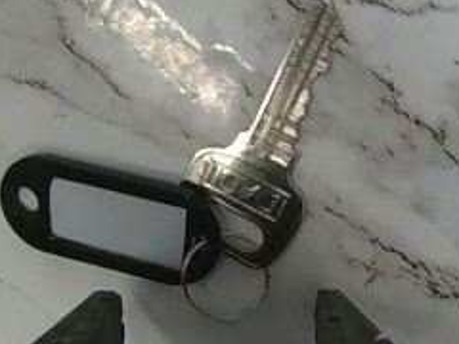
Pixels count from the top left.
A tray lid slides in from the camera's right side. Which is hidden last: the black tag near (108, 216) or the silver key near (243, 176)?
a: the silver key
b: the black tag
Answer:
b
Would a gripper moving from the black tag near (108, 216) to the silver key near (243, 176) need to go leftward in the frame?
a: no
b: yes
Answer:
a
